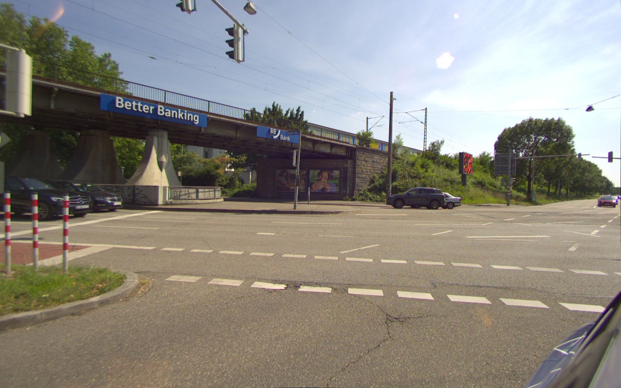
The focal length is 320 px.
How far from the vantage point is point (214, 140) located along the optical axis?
28.9 metres

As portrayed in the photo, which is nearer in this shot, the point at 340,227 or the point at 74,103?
the point at 340,227

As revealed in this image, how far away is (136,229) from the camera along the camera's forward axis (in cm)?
1023

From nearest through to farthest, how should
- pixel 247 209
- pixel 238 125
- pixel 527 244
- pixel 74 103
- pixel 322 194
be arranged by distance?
1. pixel 527 244
2. pixel 247 209
3. pixel 74 103
4. pixel 238 125
5. pixel 322 194

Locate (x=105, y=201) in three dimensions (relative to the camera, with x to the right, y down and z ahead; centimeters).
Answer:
(-951, 53, 1524)

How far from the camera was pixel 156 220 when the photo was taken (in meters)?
12.5

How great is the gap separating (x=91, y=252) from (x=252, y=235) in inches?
159

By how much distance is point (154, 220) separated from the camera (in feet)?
41.0

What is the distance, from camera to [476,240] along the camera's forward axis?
29.8 feet

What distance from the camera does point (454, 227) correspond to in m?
11.9

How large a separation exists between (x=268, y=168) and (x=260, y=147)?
558 cm

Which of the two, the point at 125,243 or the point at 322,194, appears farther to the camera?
the point at 322,194

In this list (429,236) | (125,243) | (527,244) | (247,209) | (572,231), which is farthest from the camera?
(247,209)

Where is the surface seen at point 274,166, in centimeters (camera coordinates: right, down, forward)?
(-380, -278, 3815)

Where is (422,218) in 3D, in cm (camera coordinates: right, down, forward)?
(575, 132, 1585)

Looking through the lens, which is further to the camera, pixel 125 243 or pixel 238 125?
pixel 238 125

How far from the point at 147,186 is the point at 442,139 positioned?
1821 inches

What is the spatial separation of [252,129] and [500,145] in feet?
144

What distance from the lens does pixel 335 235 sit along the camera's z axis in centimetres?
985

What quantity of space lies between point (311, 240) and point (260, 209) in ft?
29.0

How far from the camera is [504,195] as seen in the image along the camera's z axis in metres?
42.9

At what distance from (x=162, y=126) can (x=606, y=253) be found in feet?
75.6

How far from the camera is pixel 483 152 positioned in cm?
7160
